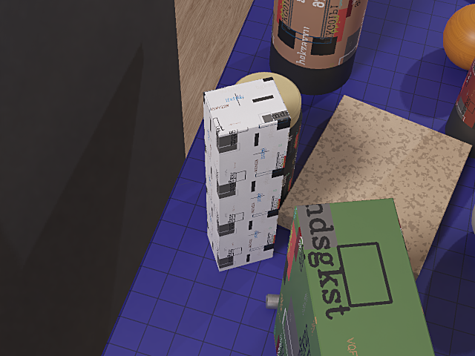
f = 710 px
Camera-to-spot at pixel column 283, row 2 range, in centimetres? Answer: Maybe 65.2 cm.
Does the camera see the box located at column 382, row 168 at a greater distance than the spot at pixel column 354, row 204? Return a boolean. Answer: true
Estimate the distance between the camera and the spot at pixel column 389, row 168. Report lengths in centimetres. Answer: 65.3 cm, roughly.
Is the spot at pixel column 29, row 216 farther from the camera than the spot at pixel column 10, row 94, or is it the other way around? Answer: That's the spot at pixel column 29, row 216.
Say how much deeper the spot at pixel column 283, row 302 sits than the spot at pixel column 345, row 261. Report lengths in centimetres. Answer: 11.0 cm.
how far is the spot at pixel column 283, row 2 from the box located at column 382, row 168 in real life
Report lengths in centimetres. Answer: Looks like 17.8 cm.
